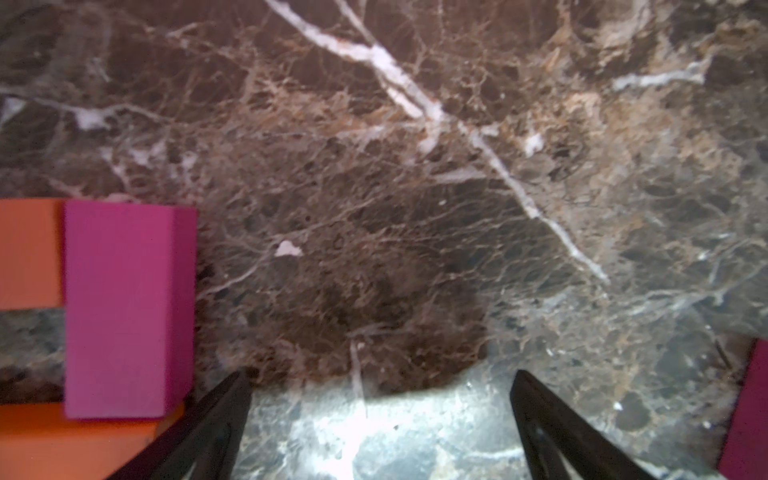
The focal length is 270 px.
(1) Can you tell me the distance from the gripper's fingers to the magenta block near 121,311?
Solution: Roughly 8.2 cm.
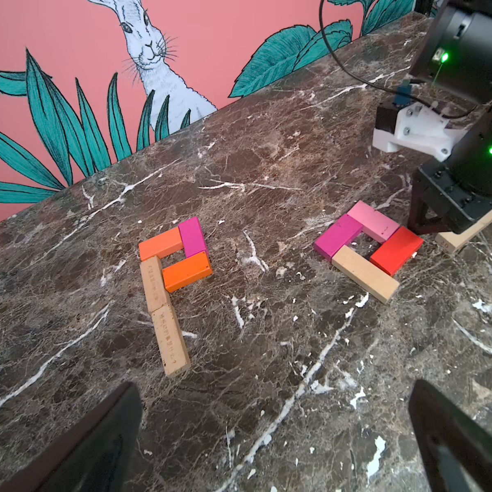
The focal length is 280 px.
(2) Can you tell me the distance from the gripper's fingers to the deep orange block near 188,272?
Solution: Roughly 28.1 cm.
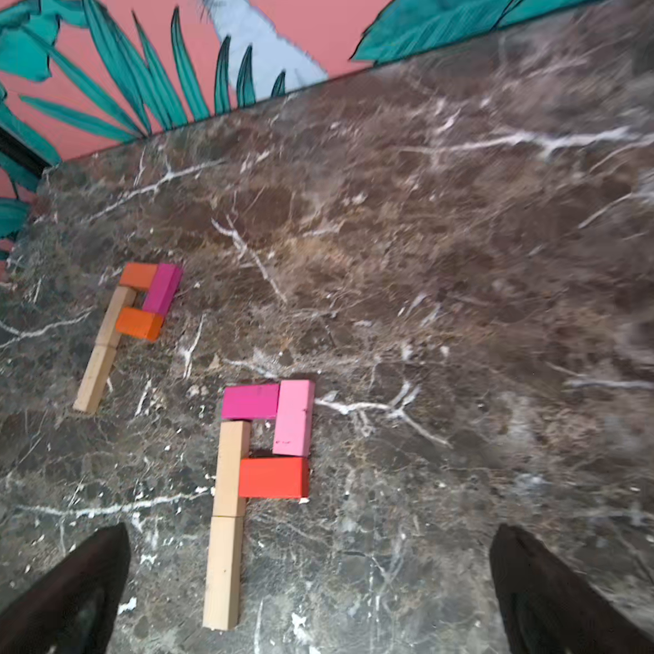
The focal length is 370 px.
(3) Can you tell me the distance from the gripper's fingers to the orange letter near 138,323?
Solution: Roughly 41.0 cm.
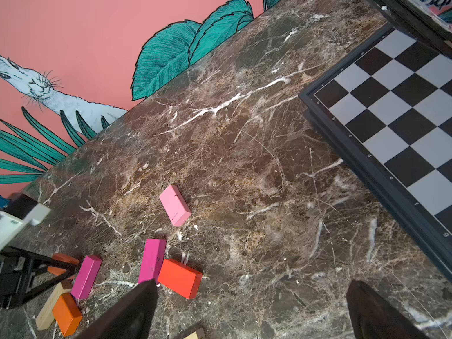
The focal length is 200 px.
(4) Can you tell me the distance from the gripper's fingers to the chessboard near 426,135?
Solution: Roughly 20.3 cm.
